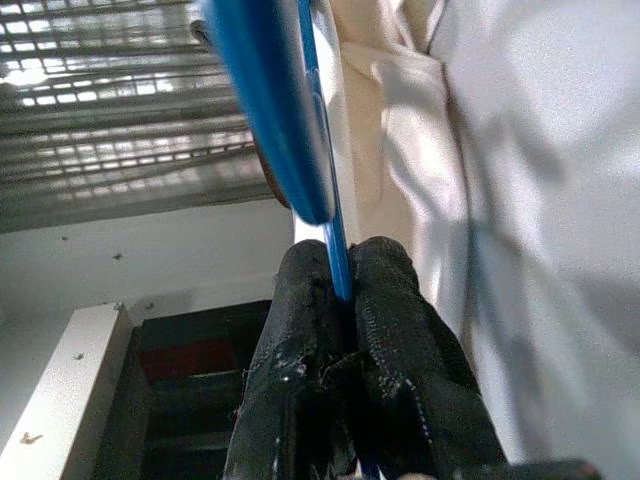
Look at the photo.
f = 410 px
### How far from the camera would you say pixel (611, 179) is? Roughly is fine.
0.11 meters

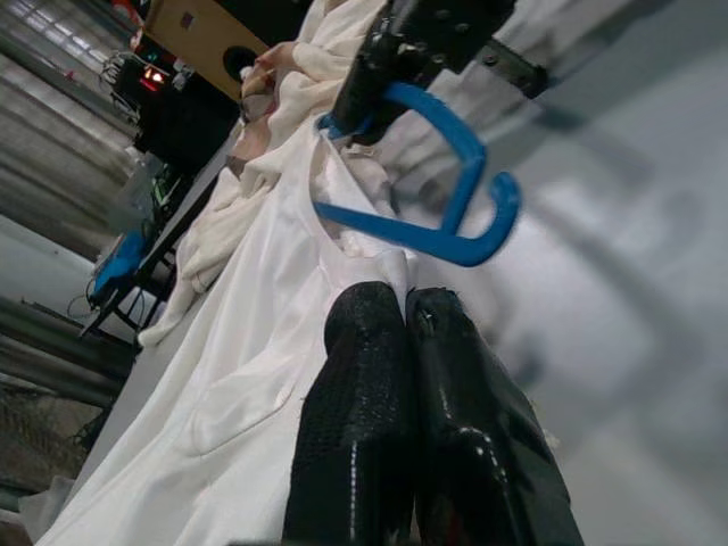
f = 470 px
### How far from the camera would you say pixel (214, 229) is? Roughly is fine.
0.52 meters

